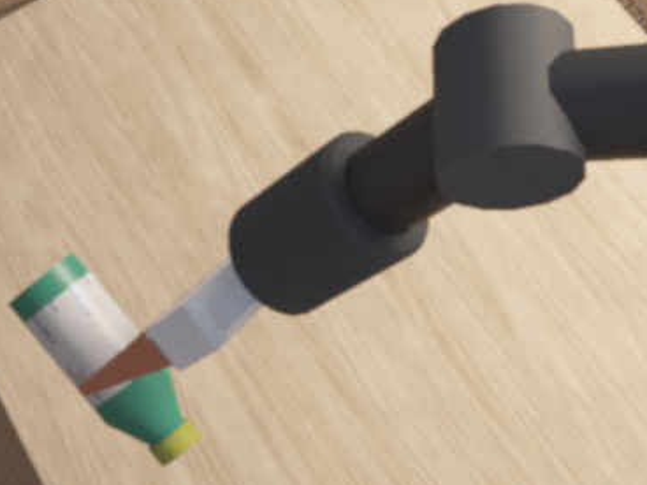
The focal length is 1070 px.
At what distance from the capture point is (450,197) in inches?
16.19

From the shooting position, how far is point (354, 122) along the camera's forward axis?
3.154 feet

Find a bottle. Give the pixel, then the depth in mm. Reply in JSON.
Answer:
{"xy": [88, 343], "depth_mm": 597}

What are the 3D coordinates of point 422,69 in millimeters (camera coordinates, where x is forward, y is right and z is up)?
(981, 87, 154)

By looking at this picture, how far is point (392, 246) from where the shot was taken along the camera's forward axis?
1.472ft

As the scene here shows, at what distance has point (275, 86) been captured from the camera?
0.979m

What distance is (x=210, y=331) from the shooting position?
0.470 meters

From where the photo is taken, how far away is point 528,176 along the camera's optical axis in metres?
0.396

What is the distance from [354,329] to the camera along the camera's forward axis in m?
0.883

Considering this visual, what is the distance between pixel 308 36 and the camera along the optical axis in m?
0.999

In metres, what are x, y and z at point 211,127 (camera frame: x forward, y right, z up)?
(0.963, -0.101, 0.104)
